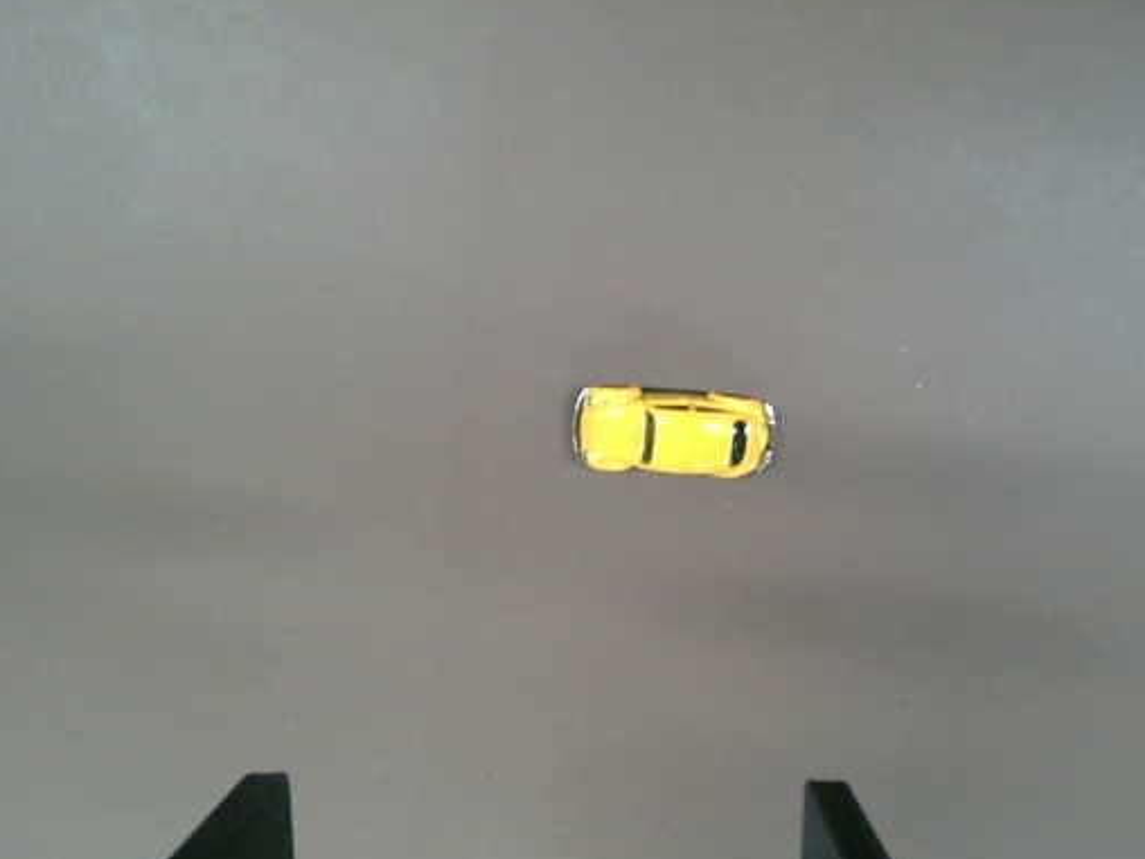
the yellow beetle car how wide
Use mm. Reply in plain English.
Approximately 46 mm.
How long does the yellow beetle car measure from end to end? Use mm. Reply in plain English.
About 112 mm.
Checking: how far is the yellow beetle car from my camera right now? Use mm. Reply in plain English.
468 mm from the camera.
